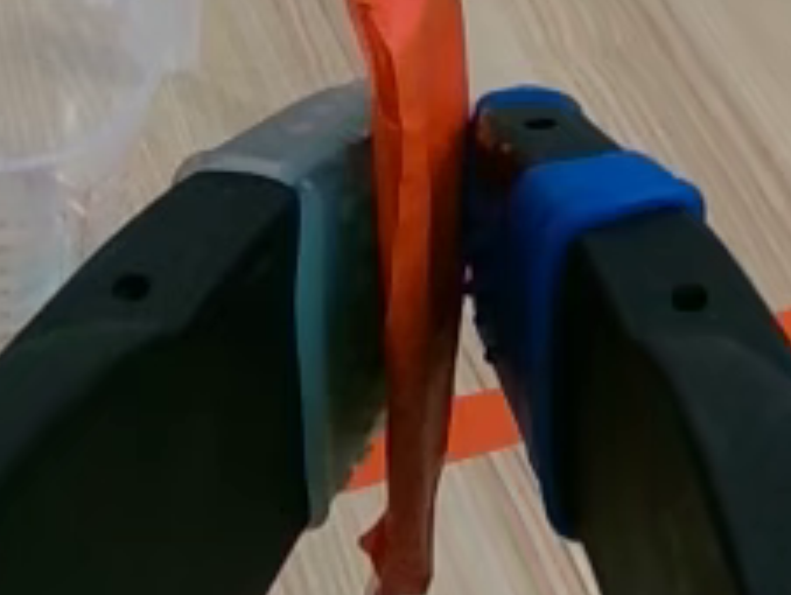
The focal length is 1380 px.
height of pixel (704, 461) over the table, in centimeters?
Its height is 30.0 cm.

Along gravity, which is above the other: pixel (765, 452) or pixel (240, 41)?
It's pixel (765, 452).

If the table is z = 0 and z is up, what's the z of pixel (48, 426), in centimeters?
Its height is 29.3 cm.

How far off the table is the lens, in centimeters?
It's 36.3 cm up.

